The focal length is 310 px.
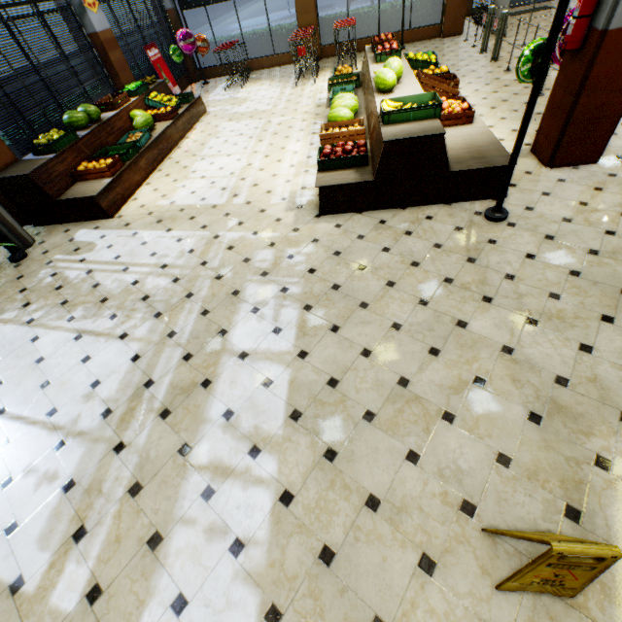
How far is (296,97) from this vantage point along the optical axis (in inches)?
360

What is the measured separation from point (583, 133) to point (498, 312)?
10.7 feet

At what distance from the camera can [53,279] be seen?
4.72 metres

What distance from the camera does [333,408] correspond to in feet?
8.82

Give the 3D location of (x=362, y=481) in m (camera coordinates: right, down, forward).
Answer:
(0.38, 1.25, 2.29)

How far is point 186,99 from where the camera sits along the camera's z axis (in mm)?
8648

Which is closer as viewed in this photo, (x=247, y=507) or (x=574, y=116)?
(x=247, y=507)

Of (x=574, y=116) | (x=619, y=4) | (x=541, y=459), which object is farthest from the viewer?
(x=574, y=116)

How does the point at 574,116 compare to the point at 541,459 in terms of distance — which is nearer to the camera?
the point at 541,459

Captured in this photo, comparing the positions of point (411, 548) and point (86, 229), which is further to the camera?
point (86, 229)

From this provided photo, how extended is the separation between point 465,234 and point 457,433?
2.58 meters

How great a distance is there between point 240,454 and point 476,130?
550 cm

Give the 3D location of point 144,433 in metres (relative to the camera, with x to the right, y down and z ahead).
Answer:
(-1.51, 1.11, 2.81)

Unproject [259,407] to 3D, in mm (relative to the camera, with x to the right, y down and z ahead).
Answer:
(-469, 872, 2805)

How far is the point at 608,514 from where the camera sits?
1955 mm

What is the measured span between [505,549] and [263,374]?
2172mm

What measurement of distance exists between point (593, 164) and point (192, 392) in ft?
20.3

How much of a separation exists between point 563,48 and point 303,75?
8742 millimetres

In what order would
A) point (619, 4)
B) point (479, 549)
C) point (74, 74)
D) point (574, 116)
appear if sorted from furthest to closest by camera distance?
point (74, 74) > point (574, 116) > point (619, 4) > point (479, 549)

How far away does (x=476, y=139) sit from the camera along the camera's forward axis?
15.0 ft

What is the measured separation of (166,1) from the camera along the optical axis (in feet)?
36.2

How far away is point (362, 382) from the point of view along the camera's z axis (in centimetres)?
281

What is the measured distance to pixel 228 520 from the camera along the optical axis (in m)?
2.26
